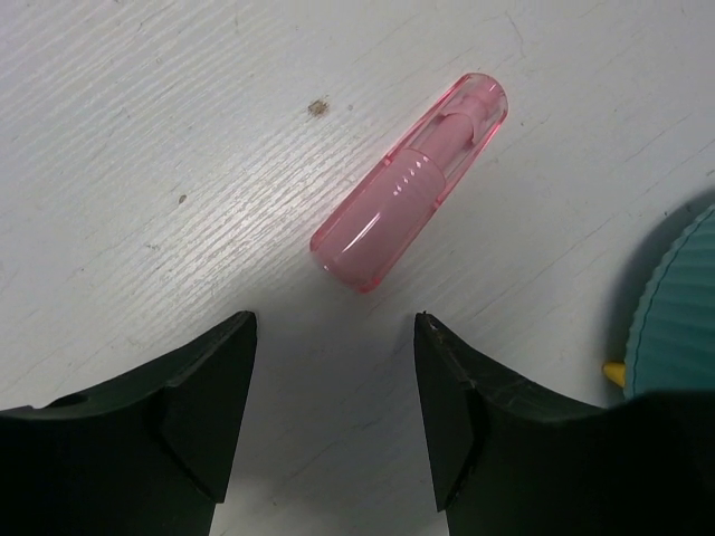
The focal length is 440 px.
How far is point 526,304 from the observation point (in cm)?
16.0

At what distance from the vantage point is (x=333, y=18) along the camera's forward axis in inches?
5.86

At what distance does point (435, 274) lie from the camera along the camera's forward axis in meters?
0.157

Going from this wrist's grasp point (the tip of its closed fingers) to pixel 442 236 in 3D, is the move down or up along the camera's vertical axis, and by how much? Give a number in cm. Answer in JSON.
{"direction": "up", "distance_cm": 3.0}

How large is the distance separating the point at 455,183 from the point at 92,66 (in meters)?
0.127

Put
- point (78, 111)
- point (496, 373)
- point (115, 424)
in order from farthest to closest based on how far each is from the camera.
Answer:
point (78, 111) → point (496, 373) → point (115, 424)

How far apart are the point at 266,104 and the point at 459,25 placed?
0.073 m

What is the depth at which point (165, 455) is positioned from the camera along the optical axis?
80 mm

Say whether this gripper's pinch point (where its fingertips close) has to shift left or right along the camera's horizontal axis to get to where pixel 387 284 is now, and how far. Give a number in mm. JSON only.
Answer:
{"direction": "right", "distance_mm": 19}

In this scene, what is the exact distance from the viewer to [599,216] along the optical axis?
0.527ft

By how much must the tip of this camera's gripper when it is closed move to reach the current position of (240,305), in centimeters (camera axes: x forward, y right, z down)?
(0.3, -3.2, -0.5)

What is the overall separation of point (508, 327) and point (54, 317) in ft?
0.522

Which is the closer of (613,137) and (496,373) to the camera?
(496,373)

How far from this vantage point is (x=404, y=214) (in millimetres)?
142

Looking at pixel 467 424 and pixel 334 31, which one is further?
pixel 334 31

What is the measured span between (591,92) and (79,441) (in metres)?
0.182

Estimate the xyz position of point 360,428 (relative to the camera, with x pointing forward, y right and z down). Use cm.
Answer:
(15.8, 0.4, 5.6)

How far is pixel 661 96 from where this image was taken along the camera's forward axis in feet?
0.524

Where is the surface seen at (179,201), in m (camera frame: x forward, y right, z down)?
(0.148, -0.058, -0.024)

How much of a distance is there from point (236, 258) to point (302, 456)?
7.4 centimetres

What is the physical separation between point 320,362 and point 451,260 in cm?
5.9

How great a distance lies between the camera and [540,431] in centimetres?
4.9

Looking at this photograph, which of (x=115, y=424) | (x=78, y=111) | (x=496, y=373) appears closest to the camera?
(x=115, y=424)

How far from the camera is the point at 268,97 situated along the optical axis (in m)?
0.149

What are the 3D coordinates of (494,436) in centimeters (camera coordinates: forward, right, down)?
(6.5, 2.2, 2.4)

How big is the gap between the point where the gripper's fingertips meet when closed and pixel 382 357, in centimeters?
2.4
